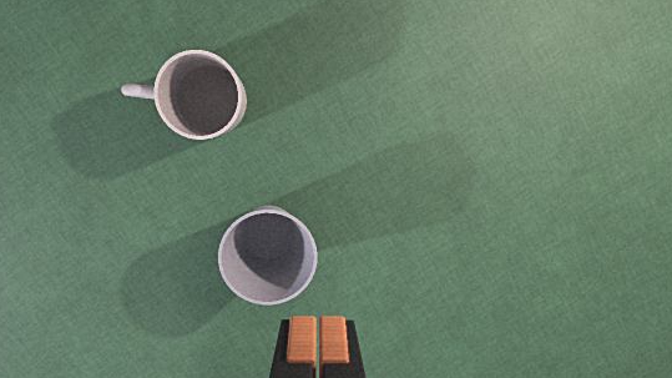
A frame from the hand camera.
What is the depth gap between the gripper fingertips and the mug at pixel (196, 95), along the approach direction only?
37.4 cm

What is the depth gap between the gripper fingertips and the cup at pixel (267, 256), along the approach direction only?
34.9 cm

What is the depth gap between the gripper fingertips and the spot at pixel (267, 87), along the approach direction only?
38.6 cm

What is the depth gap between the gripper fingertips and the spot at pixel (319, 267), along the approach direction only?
35.6 cm

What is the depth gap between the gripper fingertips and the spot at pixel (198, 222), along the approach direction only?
35.3 cm

